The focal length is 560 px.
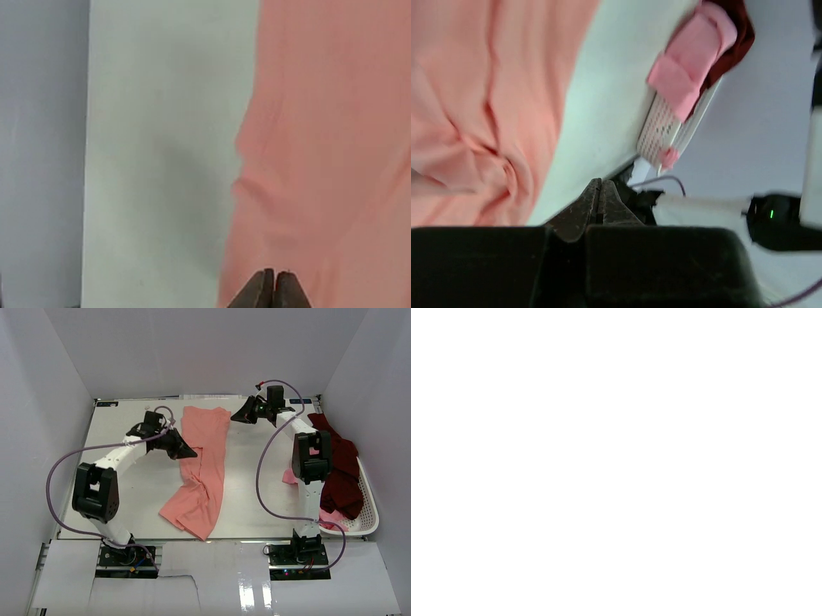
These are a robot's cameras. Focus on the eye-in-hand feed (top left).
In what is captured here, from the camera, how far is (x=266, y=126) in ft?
1.163

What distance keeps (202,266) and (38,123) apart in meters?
0.437

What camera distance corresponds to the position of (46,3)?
774 millimetres

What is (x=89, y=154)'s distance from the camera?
0.809 meters

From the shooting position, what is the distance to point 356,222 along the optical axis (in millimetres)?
274

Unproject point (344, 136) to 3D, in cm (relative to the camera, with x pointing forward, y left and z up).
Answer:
(28.3, -7.2, 0.9)

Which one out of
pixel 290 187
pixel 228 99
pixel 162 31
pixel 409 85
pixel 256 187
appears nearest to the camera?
pixel 409 85

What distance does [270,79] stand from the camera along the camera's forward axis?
34.9 centimetres

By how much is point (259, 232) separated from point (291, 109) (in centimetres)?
9.0

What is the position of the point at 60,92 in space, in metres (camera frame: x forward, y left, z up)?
(0.820, 0.197, 0.082)

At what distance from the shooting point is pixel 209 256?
1.513 feet

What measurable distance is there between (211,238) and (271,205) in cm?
11.8

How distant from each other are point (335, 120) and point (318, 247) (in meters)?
0.072

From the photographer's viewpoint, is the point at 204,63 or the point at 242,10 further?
the point at 204,63

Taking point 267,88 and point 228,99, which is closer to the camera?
point 267,88

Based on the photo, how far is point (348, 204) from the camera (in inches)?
11.02

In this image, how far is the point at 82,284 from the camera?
0.882 m

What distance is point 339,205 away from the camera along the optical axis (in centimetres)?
28.6

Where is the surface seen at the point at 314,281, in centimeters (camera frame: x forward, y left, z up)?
(30.7, -6.2, -7.3)

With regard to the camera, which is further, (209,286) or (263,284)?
(209,286)

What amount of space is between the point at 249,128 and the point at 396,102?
0.140m

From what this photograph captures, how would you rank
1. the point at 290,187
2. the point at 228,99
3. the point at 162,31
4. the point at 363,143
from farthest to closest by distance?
the point at 162,31 → the point at 228,99 → the point at 290,187 → the point at 363,143

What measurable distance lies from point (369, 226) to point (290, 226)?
75mm
